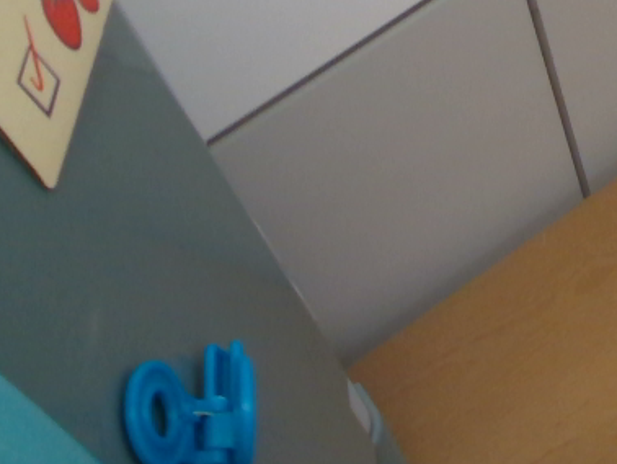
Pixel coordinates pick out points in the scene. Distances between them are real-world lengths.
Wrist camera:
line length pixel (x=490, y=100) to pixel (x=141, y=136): 36.8 cm.
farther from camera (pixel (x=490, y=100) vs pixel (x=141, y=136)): Pixel (x=490, y=100).
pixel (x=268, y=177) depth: 55.5 cm.
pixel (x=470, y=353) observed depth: 58.4 cm.
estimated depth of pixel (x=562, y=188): 64.5 cm.
